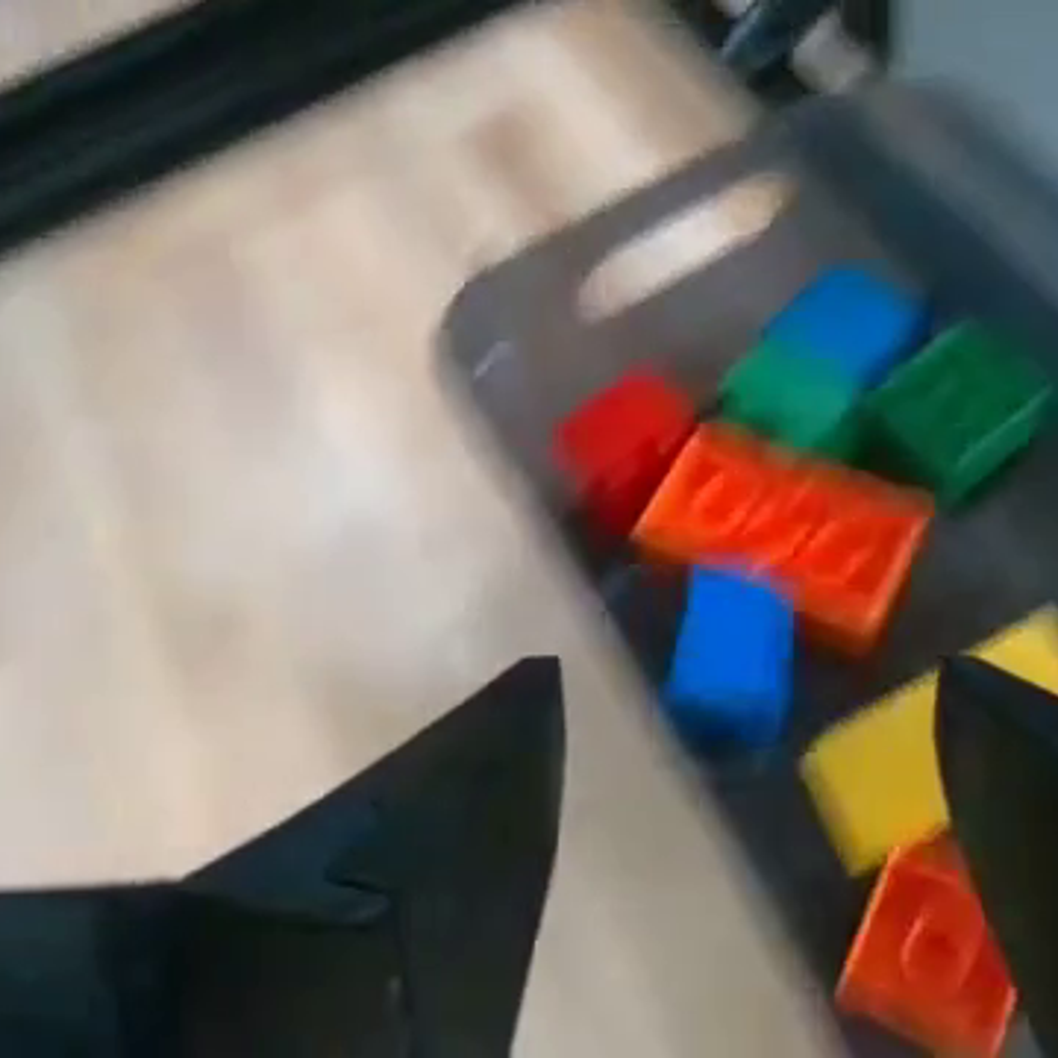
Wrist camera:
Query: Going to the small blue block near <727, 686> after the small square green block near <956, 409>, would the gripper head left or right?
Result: left
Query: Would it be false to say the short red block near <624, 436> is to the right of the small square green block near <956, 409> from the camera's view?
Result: yes
